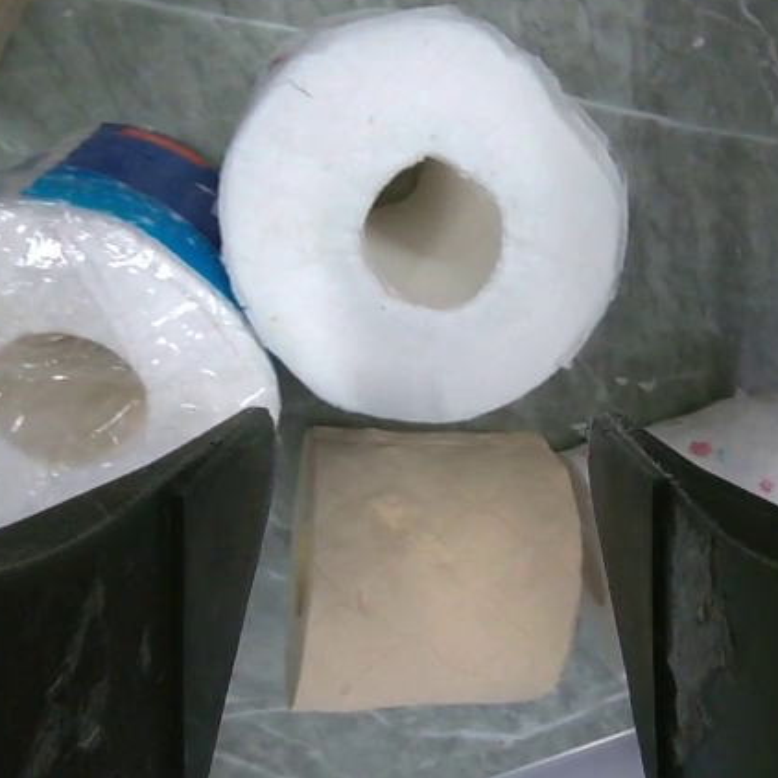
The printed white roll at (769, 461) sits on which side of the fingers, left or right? right
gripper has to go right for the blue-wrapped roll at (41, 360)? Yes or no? no
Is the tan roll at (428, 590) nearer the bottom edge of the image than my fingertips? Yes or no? yes
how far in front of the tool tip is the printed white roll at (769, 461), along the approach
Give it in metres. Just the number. 0.076
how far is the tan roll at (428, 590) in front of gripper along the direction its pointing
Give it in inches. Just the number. 0.6
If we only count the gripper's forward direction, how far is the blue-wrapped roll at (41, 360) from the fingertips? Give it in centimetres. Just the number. 3.2
